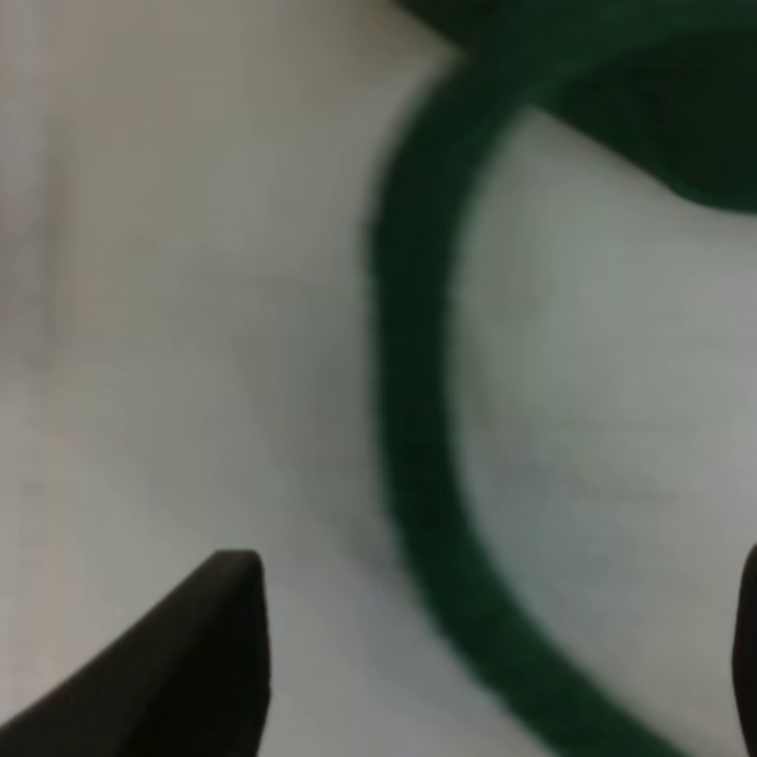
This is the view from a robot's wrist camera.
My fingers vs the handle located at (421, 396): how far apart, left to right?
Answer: Left: 0.016 m.
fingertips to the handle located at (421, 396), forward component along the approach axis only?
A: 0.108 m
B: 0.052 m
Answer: A
